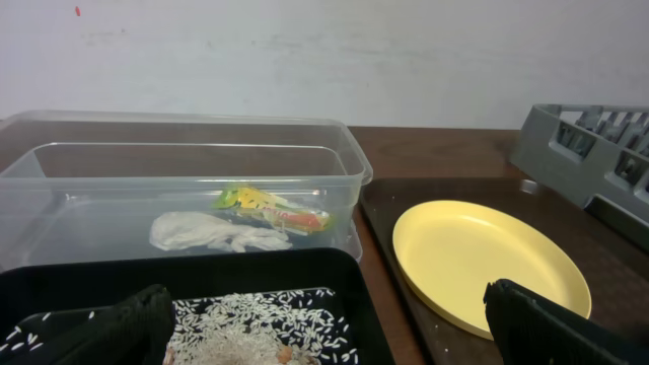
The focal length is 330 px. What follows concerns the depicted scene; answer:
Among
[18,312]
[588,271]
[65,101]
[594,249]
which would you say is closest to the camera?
[18,312]

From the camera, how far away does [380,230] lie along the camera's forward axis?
374 millimetres

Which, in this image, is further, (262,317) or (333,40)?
(333,40)

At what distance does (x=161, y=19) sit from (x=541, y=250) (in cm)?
58.1

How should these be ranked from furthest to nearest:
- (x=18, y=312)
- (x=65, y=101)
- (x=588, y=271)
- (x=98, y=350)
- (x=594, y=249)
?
1. (x=65, y=101)
2. (x=594, y=249)
3. (x=588, y=271)
4. (x=18, y=312)
5. (x=98, y=350)

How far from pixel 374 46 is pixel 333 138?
0.910ft

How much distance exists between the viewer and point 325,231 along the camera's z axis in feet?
0.996

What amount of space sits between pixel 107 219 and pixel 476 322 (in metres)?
0.311

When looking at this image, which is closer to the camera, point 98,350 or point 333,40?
point 98,350

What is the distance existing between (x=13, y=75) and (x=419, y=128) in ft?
2.198

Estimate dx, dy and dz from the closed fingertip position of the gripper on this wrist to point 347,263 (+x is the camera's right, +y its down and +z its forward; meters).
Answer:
(0.018, 0.034, 0.184)

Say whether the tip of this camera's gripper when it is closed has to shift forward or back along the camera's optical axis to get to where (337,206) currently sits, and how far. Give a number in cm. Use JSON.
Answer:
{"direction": "forward", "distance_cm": 19.1}

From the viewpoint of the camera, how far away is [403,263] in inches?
12.64

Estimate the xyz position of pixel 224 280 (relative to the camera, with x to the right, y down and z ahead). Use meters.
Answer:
(-0.085, 0.081, 0.272)

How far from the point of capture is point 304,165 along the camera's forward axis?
39.4 centimetres

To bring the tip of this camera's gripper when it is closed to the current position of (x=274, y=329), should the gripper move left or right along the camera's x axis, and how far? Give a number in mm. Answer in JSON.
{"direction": "left", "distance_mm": 40}

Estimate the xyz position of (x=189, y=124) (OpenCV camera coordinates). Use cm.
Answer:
(-14.5, -6.2, 34.5)

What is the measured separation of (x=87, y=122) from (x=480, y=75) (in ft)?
2.087

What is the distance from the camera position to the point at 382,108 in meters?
0.628

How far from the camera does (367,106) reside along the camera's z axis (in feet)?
2.031

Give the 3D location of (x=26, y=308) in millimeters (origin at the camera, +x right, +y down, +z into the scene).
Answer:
(-220, 92, 239)

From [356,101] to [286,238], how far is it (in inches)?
14.82

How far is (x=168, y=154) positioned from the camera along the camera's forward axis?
35.5 centimetres

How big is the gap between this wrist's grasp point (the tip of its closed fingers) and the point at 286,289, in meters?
0.206

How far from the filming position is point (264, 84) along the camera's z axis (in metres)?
0.558

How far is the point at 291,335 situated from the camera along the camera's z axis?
0.254 m

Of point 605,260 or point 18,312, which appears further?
point 605,260
